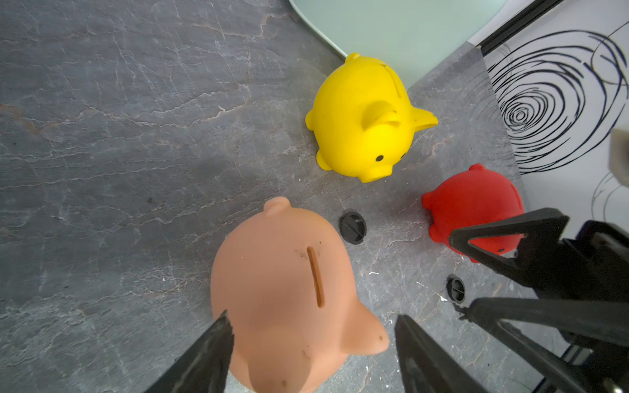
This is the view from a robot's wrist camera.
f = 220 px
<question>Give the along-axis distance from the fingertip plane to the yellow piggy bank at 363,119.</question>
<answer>5.6 in</answer>
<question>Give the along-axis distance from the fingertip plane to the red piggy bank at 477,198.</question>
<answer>7.3 in</answer>
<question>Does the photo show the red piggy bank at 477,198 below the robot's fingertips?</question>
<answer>no</answer>
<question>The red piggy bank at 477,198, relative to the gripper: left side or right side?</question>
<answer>right</answer>
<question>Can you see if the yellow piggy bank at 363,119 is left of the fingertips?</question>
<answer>no</answer>
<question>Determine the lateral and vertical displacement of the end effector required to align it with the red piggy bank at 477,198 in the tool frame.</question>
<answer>right 8.2 in and down 1.5 in</answer>
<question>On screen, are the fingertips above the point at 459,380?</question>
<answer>yes</answer>
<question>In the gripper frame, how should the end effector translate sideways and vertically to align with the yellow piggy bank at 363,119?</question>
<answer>right 1.8 in and up 2.3 in</answer>
